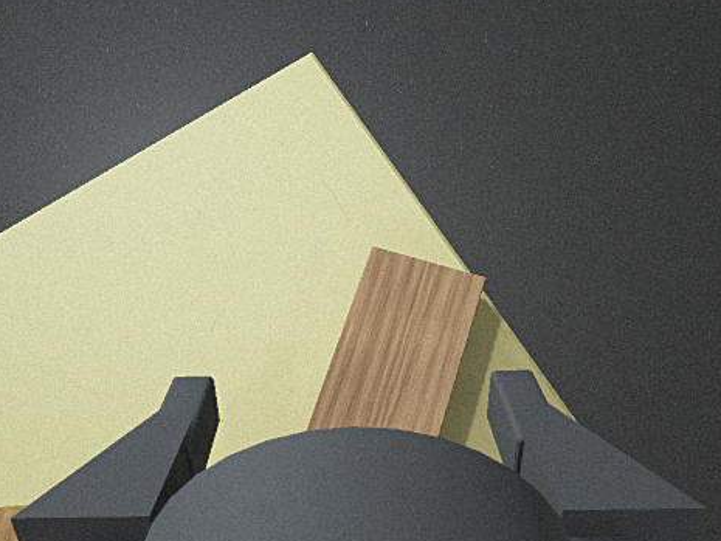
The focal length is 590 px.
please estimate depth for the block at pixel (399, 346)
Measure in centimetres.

22.9 centimetres

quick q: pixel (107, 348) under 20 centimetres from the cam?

Nope

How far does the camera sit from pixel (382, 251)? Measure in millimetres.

243 millimetres

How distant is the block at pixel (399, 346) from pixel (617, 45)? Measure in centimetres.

118.0 centimetres

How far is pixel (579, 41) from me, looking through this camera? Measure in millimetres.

1206 millimetres

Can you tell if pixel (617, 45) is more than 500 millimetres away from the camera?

Yep

